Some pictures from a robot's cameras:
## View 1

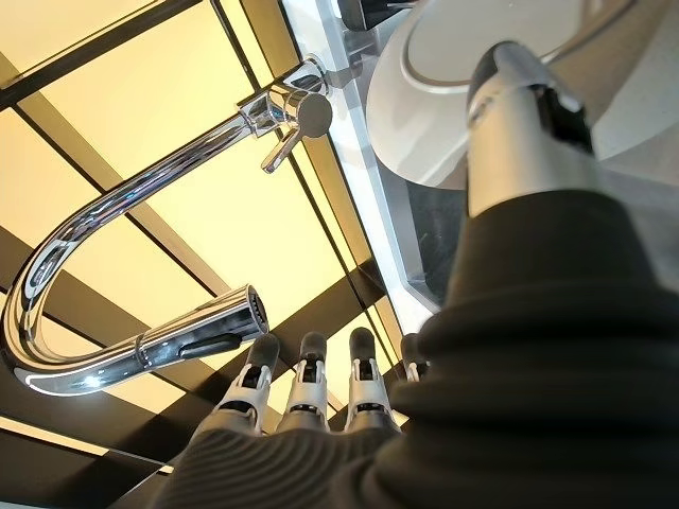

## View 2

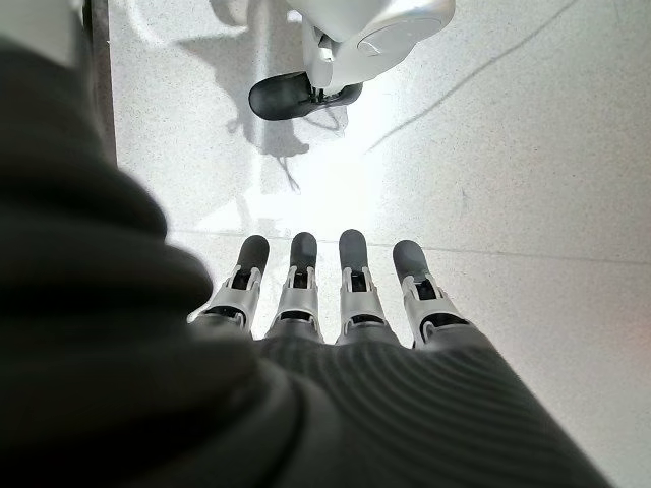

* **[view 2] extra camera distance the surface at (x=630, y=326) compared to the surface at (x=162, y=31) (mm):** 70
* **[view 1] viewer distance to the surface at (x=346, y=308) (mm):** 876
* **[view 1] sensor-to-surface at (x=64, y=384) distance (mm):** 238
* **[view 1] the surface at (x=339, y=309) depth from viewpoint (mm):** 875
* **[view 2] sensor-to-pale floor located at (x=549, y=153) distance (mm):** 466
